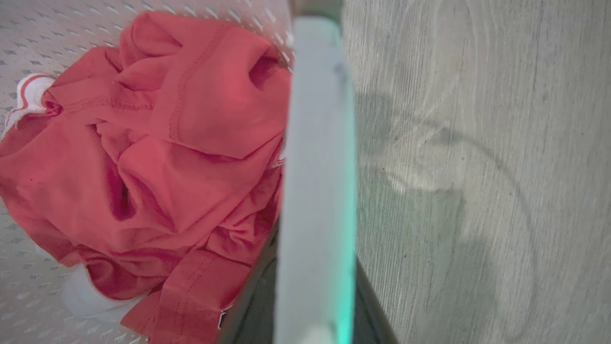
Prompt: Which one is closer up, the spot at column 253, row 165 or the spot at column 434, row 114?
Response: the spot at column 253, row 165

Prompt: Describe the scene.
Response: A crumpled red garment with some white parts lies in a pale, textured basket on the left. To the right is a grey wood-grain floor with a shadow across it. A blurry pale bar with a greenish edge runs down the middle, close to the camera.

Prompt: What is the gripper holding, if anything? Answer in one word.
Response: Nothing

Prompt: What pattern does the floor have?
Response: Grey wood grain

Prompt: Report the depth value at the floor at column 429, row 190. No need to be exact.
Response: 20 cm

